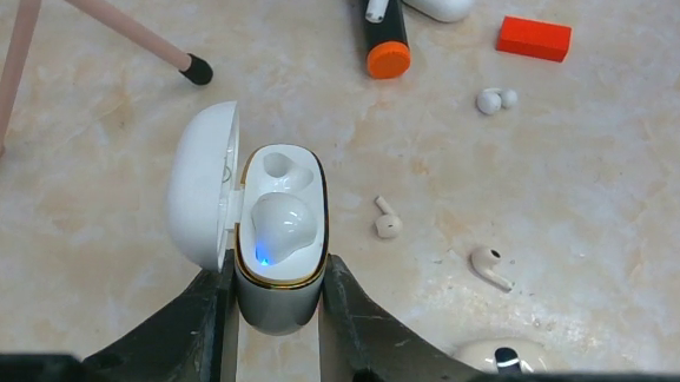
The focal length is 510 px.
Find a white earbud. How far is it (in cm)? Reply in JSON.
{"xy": [486, 256], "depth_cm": 31.2}
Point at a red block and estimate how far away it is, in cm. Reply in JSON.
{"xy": [534, 38], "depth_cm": 38.9}
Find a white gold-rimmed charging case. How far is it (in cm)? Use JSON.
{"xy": [215, 196], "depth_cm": 11.4}
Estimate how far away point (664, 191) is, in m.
0.335
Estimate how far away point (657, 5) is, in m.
0.408
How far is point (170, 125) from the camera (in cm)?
40.4
